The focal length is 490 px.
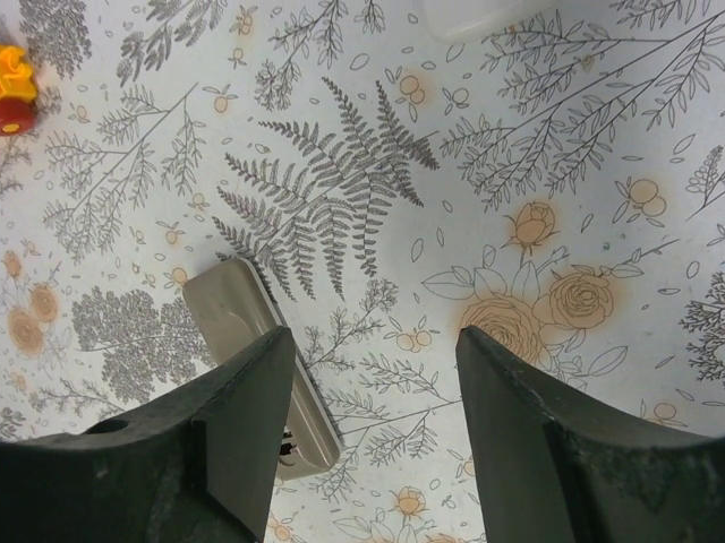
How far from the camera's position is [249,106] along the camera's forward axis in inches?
10.19

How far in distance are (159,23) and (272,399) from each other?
0.240m

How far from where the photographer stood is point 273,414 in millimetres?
122

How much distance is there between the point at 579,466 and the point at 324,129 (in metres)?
0.213

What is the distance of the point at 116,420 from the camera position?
3.26 inches

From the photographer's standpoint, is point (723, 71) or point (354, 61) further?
point (354, 61)

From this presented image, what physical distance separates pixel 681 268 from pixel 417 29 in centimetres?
15.1

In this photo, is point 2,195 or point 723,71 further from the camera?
point 2,195

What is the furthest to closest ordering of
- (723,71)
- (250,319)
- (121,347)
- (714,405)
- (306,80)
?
(121,347)
(250,319)
(306,80)
(714,405)
(723,71)

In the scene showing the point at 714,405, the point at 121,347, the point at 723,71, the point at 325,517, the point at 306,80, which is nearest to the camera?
the point at 723,71

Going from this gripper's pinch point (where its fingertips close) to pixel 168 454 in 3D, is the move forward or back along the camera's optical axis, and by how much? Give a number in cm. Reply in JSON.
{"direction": "back", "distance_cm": 8.5}

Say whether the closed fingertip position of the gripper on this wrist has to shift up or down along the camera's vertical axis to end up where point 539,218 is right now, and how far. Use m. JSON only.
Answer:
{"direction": "up", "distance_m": 0.043}

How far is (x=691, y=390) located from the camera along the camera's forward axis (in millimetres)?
204

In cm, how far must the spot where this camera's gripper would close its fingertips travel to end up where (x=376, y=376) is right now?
12.4

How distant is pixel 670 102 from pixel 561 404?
157mm

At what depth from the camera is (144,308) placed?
0.328 meters

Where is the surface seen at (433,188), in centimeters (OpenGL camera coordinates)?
(3.3, 3.9, -22.9)

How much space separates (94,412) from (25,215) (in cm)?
15.5

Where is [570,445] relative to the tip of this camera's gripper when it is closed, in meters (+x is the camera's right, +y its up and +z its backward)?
(0.024, -0.003, 0.086)

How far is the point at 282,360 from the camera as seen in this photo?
13.3 cm

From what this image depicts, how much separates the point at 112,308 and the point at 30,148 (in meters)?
0.120

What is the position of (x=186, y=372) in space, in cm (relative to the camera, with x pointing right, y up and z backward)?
(-11.7, -6.7, -32.7)

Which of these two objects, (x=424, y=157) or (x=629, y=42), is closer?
(x=629, y=42)

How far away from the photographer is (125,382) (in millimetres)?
356

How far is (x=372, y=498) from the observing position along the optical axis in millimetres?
290

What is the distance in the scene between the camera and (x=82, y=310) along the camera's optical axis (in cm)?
35.6

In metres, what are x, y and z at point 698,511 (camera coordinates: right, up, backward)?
(0.029, -0.021, -0.041)
